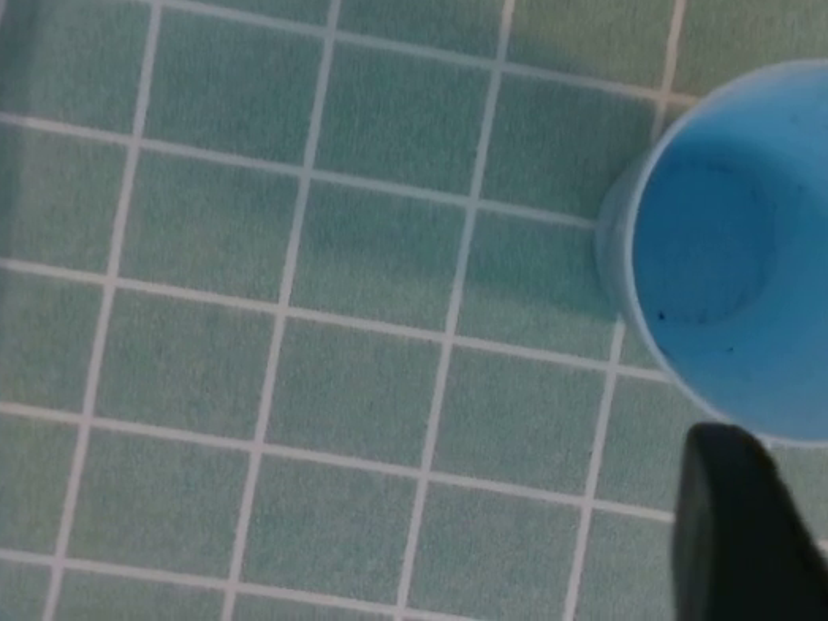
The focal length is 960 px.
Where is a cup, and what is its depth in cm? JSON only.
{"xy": [776, 247], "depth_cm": 27.6}
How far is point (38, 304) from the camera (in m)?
0.271
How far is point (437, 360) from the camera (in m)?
0.274
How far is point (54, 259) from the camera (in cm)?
27.1
